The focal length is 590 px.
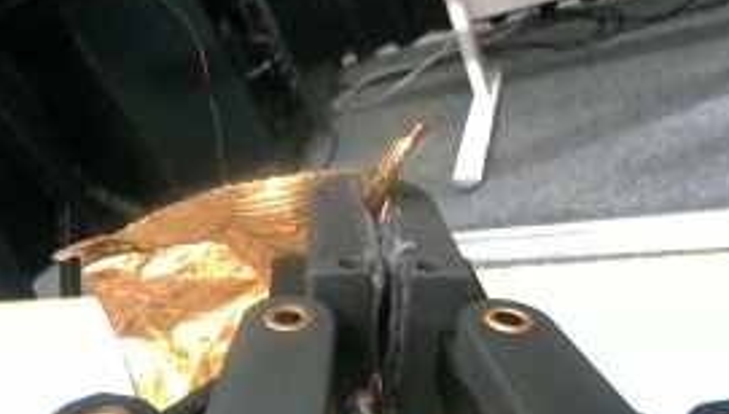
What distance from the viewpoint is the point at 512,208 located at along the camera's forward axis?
1323 mm

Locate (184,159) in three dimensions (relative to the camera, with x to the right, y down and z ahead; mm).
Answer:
(-465, -121, 1468)

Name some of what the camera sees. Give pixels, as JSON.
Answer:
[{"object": "crinkled gold foil", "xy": [181, 275]}]

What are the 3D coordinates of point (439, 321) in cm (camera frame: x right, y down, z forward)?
(1.0, 1.6, 8.2)

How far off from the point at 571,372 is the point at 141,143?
1442mm

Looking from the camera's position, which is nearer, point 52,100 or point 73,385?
point 73,385

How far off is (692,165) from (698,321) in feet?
3.61

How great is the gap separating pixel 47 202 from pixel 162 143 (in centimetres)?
40.5

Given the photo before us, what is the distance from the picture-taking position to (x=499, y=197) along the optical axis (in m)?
1.36

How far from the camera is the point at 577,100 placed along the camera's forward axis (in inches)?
60.68

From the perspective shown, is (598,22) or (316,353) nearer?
(316,353)

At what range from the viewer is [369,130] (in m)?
1.81

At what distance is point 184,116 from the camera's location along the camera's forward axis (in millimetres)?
1443

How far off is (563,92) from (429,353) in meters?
1.62

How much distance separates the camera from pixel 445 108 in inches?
68.40

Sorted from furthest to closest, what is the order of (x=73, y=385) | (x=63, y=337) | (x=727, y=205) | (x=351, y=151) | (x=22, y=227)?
(x=351, y=151)
(x=22, y=227)
(x=727, y=205)
(x=63, y=337)
(x=73, y=385)

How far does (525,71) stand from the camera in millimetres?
1738

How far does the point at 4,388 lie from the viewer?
40.9 centimetres
